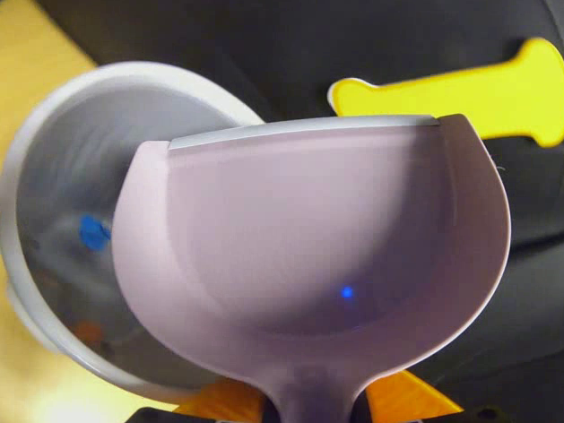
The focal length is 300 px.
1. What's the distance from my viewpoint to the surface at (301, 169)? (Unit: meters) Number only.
0.176
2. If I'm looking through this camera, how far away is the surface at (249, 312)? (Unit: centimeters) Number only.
16.1
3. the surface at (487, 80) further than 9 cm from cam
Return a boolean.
true
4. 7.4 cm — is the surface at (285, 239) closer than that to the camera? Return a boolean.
false
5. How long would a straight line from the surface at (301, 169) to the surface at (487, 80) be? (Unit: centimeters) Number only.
24.7
